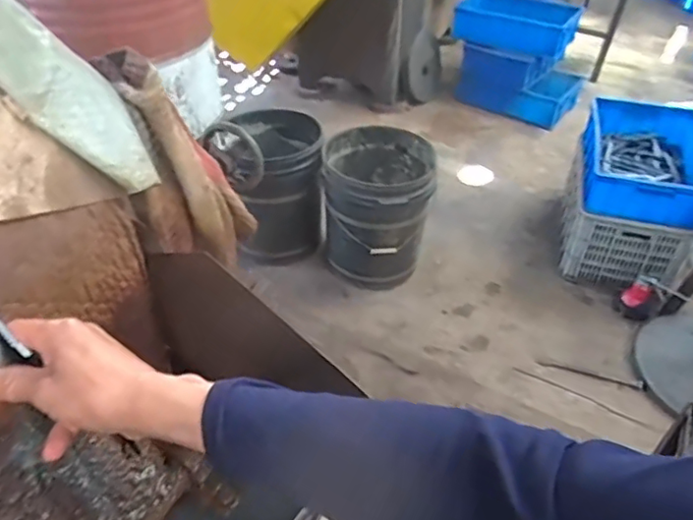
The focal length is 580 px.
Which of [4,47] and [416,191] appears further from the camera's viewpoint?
[416,191]

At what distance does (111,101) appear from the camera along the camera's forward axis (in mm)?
621

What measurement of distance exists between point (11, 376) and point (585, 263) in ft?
6.29

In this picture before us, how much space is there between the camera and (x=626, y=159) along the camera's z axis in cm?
205.9

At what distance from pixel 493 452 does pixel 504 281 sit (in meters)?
1.80

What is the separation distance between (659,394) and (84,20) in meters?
1.95

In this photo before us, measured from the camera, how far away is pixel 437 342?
1.84m

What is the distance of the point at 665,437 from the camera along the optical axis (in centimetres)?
86.9

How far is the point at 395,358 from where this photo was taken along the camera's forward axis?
176.1 centimetres

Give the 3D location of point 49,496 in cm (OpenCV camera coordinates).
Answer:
(-25.3, 20.2, 49.7)

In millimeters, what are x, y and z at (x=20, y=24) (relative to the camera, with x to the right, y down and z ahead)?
(-322, -233, 572)

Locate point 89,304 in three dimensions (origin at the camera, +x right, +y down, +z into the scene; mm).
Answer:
(-270, 47, 612)

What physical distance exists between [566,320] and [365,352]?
26.23 inches

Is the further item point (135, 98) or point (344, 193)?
point (344, 193)

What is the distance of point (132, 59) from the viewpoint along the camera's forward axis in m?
0.64

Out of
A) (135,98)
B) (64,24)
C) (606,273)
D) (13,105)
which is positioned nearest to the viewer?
(13,105)

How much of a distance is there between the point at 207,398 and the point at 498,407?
1.42 m

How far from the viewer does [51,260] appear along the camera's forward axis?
0.55m

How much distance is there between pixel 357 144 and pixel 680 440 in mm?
1415

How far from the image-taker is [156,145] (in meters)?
0.69

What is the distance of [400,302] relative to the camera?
78.24 inches

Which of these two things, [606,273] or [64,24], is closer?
[64,24]

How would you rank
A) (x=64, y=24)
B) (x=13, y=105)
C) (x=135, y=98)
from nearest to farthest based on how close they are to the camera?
1. (x=13, y=105)
2. (x=135, y=98)
3. (x=64, y=24)
